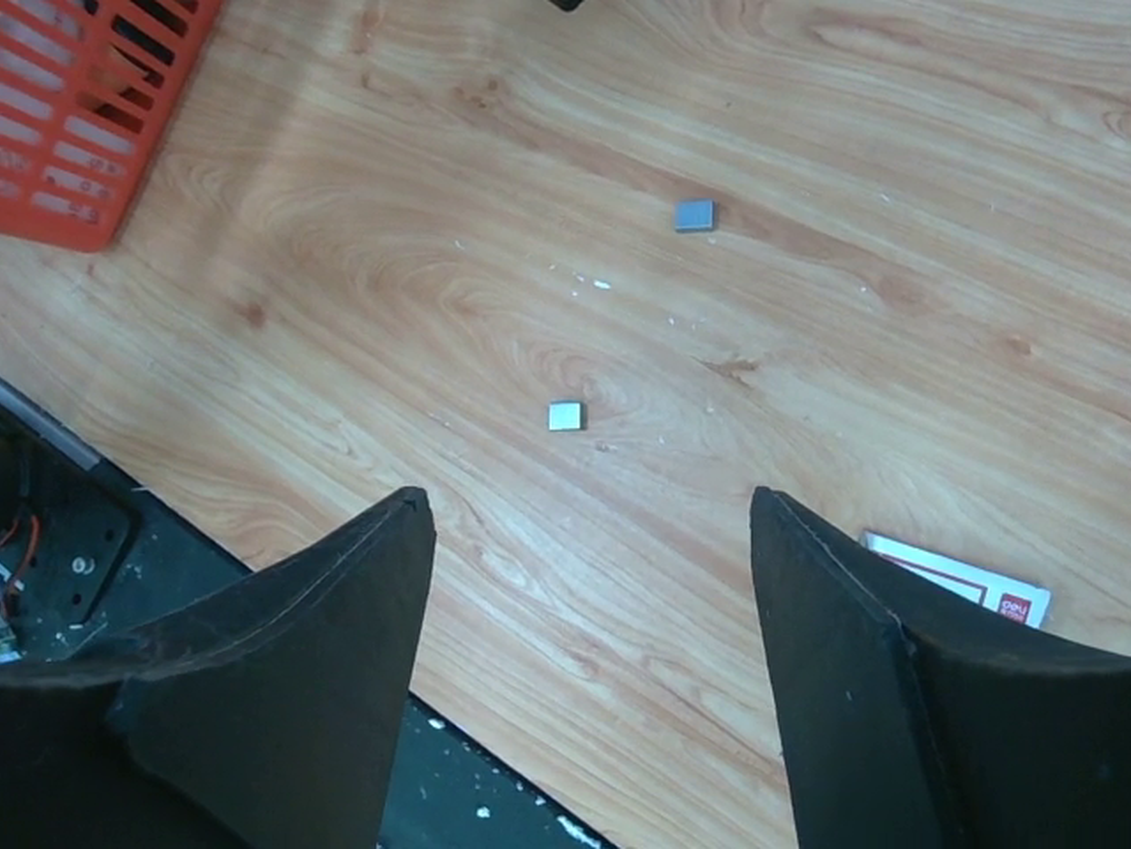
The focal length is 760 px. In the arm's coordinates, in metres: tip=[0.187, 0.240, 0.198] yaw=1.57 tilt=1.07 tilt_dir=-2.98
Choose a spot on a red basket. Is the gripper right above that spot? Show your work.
Red basket: at (11, 92)
Going straight down, the gripper lands at: (711, 532)
Error right in the picture ≈ -0.317 m
Error up in the picture ≈ 0.214 m
Picture right, in the arm's axes = (cos(yaw), sin(yaw)) = (cos(1.57), sin(1.57)) = (0.001, 1.000)
Picture up, in the arm's axes = (-sin(yaw), cos(yaw)) = (-1.000, 0.001)
Move = error right × picture right + error up × picture up = -0.317 × (0.001, 1.000) + 0.214 × (-1.000, 0.001) = (-0.214, -0.317) m
Target = tip + move = (0.187, 0.240) + (-0.214, -0.317) = (-0.027, -0.077) m
Distance to move = √((-0.214)² + (-0.317)²) = 0.382 m
Lined up (within 0.02 m)? 0.382 ≥ 0.02, so no
